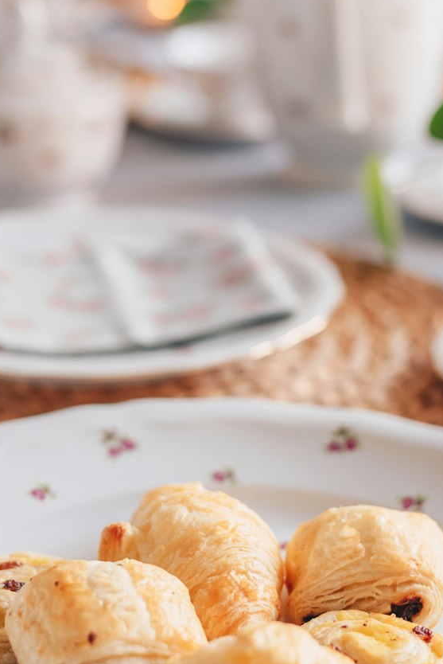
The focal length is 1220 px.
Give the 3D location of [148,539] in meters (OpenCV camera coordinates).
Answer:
(-0.03, 0.10, 0.59)

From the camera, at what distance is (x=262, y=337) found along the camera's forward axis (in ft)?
2.80

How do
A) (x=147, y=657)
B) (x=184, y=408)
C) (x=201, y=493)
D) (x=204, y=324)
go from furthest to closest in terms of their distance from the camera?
(x=204, y=324) > (x=184, y=408) > (x=201, y=493) > (x=147, y=657)

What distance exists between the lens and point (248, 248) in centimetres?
98

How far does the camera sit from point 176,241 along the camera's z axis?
1.04 m

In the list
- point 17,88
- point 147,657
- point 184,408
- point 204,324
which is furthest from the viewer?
point 17,88

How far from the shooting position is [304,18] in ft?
3.79

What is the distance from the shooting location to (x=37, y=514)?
26.3 inches

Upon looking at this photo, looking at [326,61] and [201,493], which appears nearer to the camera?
[201,493]

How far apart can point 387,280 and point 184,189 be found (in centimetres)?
30

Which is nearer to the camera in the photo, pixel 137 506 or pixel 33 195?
pixel 137 506

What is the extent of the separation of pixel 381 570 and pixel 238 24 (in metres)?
1.12

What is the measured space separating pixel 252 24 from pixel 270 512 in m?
0.65

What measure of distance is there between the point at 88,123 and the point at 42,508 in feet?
1.80

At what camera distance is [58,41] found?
161 centimetres

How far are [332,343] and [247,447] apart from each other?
0.74 feet

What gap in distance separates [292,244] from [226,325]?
164mm

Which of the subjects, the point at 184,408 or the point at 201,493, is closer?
the point at 201,493

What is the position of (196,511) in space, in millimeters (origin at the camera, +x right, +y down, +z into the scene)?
(-12, 86, 590)

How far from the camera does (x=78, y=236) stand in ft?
3.41

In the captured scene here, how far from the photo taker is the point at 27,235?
1.04 meters

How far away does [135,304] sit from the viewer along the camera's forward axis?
92cm

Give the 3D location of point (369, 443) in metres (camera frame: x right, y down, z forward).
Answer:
(0.09, 0.06, 0.71)
